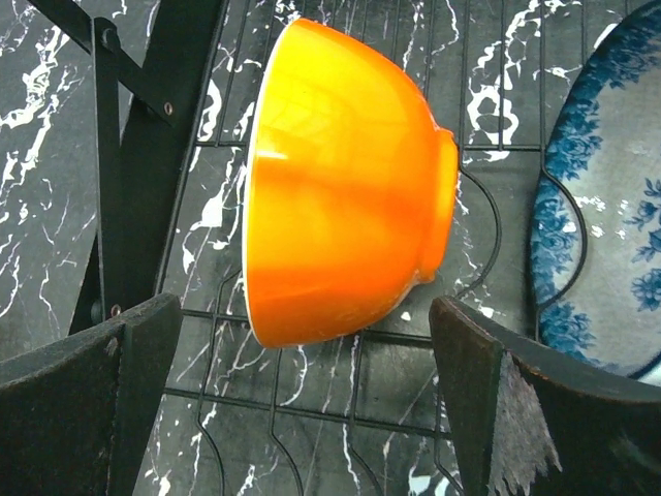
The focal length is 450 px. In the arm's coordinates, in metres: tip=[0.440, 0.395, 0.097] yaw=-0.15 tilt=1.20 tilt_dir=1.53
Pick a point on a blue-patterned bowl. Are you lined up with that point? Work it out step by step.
Blue-patterned bowl: pixel (655, 315)
Where the gripper would land if it went straight down: (302, 305)
Gap right in the picture ≈ 0.121 m
Gap up in the picture ≈ -0.003 m
Picture right, in the arm's axes = (cos(yaw), sin(yaw)) = (cos(-0.15), sin(-0.15)) = (0.989, -0.149)
Picture up, in the arm's axes = (-sin(yaw), cos(yaw)) = (0.149, 0.989)
Move = gap right · picture right + gap up · picture up = 0.121 · (0.989, -0.149) + (-0.003) · (0.149, 0.989) = (0.119, -0.021) m
New position = tip + move = (0.440, 0.395) + (0.119, -0.021) = (0.559, 0.374) m
Length of the move = √(0.119² + (-0.021)²) = 0.121 m
Lined up (within 0.02 m)? 0.121 ≥ 0.02, so no
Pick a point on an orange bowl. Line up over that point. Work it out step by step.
Orange bowl: pixel (351, 193)
Where the gripper would land if it went straight down: (302, 305)
Gap right in the picture ≈ 0.024 m
Gap up in the picture ≈ 0.022 m
Picture right, in the arm's axes = (cos(yaw), sin(yaw)) = (cos(-0.15), sin(-0.15)) = (0.989, -0.149)
Picture up, in the arm's axes = (-sin(yaw), cos(yaw)) = (0.149, 0.989)
Move = gap right · picture right + gap up · picture up = 0.024 · (0.989, -0.149) + 0.022 · (0.149, 0.989) = (0.027, 0.018) m
New position = tip + move = (0.440, 0.395) + (0.027, 0.018) = (0.467, 0.413) m
Length of the move = √(0.027² + 0.018²) = 0.032 m
Lined up before moving (within 0.02 m)? 0.032 ≥ 0.02, so no
